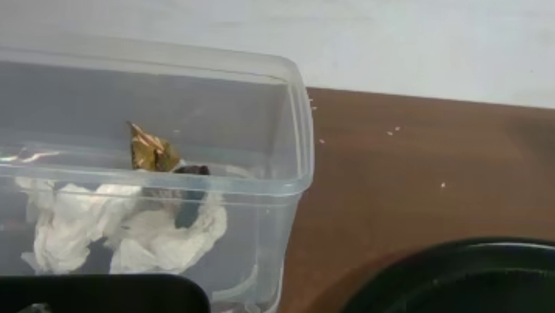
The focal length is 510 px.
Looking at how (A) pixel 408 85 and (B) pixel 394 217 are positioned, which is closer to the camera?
(B) pixel 394 217

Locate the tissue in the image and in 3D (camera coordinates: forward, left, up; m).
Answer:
(123, 227), at (0.269, 0.080, -0.037)

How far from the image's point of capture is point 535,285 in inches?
14.03

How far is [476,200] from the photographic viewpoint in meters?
0.46

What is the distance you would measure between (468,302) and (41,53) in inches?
14.83

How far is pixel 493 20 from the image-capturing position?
61.6cm

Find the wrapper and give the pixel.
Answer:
[154,151]

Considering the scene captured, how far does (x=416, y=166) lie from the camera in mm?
500

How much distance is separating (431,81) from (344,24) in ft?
0.47

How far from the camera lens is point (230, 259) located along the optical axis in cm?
28.5

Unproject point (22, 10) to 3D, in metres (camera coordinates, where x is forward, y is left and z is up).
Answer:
(0.572, 0.282, 0.163)

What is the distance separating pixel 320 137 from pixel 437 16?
9.04 inches

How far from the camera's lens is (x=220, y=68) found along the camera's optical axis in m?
0.41

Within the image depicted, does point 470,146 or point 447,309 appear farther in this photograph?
point 470,146

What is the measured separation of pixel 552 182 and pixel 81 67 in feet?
1.53

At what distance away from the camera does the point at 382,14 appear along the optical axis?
603 mm

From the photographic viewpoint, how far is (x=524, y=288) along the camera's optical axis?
35.3cm

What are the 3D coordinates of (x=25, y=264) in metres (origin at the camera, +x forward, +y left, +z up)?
(0.284, 0.138, -0.059)

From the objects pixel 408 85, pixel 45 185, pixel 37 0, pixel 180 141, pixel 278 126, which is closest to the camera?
pixel 45 185
